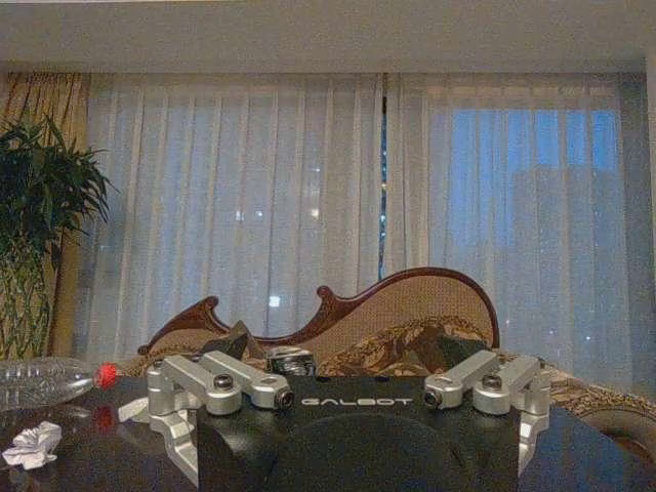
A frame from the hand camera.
the depth at the surface at (106, 15)? Report lengths in meters. Answer in a sentence. Answer: The camera is 2.0 m from the surface at (106, 15).
what's the real distance the surface at (168, 105) to the surface at (247, 105)
Report lengths in meters. Tell me briefly. Answer: Looks like 0.6 m.
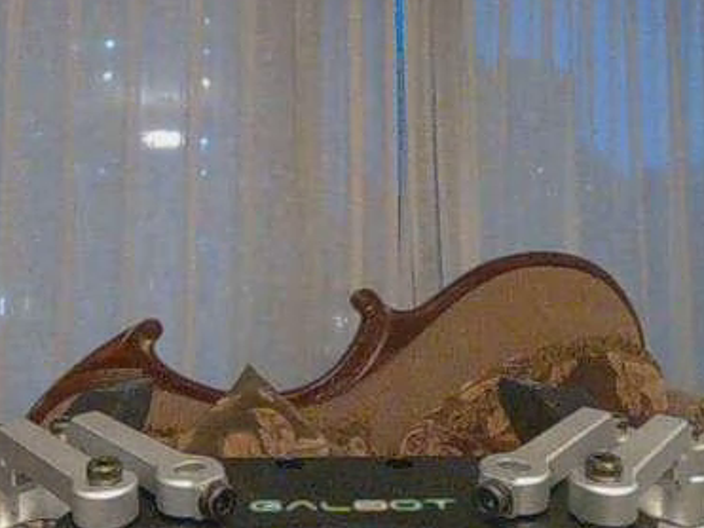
the depth at the surface at (42, 150)? Report lengths in meters. Answer in a sentence. Answer: The camera is 2.4 m from the surface at (42, 150).
what's the real distance the surface at (97, 266) to the surface at (234, 107)
Report lengths in meters. Tell me briefly. Answer: Looks like 0.7 m.
